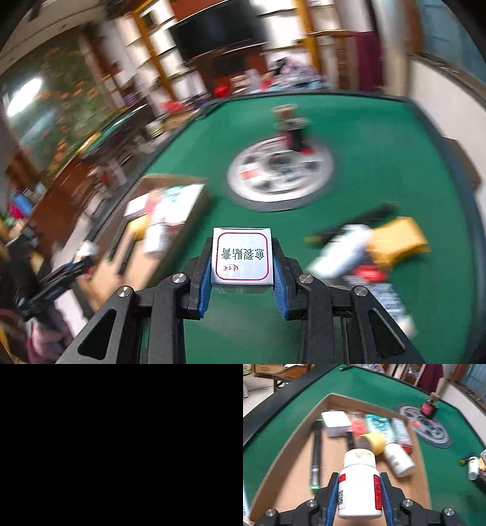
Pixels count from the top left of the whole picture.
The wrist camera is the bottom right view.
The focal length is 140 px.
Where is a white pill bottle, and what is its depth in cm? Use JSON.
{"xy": [359, 485], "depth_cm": 9.7}
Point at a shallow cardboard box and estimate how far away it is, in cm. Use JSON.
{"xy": [287, 464], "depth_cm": 17.6}
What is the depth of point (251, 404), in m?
1.359
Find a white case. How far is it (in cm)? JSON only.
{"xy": [335, 421], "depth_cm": 25.1}
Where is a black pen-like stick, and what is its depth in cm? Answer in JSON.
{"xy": [316, 455], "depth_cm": 20.4}
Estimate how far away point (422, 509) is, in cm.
6.9
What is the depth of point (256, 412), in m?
0.239
